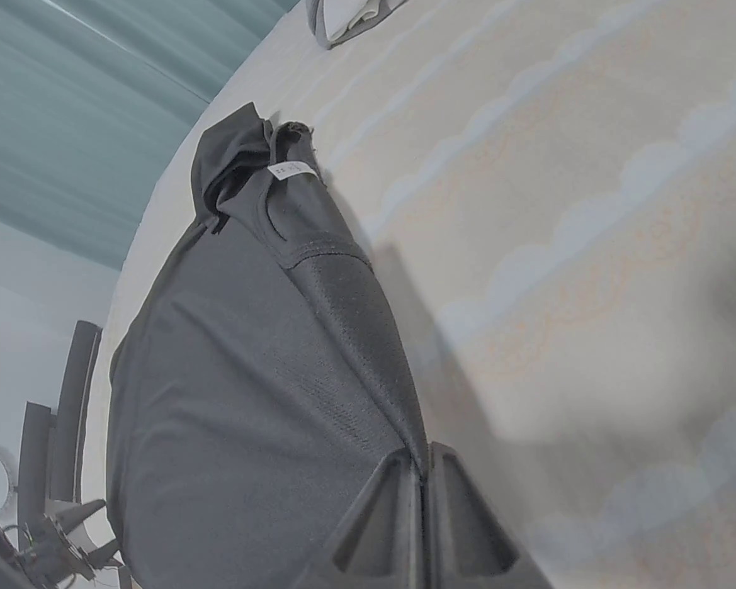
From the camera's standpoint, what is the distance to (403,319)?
0.422 ft

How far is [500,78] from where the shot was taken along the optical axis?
13.3cm

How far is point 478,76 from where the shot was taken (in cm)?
14.4

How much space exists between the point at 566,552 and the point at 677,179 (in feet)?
0.37

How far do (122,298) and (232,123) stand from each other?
2.497 feet

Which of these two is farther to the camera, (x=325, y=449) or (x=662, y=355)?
(x=325, y=449)

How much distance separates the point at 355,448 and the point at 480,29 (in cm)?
23.5

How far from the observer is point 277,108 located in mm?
357

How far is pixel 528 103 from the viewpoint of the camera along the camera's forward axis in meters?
0.12

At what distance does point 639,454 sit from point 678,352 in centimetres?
2.8

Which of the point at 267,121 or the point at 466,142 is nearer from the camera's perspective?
the point at 466,142

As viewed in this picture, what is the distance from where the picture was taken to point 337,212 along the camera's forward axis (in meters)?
0.17

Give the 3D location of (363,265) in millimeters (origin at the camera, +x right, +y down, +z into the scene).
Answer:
(-2, -12, 136)

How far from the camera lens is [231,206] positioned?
0.26 meters

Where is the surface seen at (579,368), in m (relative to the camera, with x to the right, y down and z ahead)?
(0.058, 0.021, 0.078)

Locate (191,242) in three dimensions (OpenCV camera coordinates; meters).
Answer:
(-0.207, -0.058, 0.359)

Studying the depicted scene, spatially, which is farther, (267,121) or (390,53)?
(267,121)

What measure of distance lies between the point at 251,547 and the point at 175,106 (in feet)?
6.19

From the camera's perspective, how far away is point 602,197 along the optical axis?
85 mm

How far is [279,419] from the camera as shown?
0.491ft

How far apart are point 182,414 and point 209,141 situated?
0.848ft

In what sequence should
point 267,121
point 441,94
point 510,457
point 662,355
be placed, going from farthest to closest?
point 267,121 → point 441,94 → point 510,457 → point 662,355

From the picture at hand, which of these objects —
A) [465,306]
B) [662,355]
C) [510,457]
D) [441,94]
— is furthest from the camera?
[441,94]
